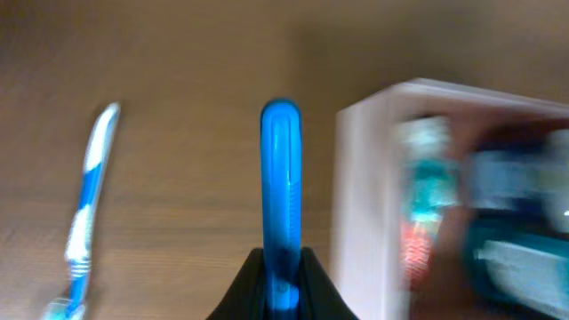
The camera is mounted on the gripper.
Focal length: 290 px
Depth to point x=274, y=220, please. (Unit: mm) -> 78 mm.
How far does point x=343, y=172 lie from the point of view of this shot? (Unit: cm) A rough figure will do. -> 28 cm.
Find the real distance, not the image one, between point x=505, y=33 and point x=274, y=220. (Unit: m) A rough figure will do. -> 0.40 m.
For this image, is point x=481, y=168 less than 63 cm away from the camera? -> Yes.
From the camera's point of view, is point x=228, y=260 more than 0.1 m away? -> Yes.
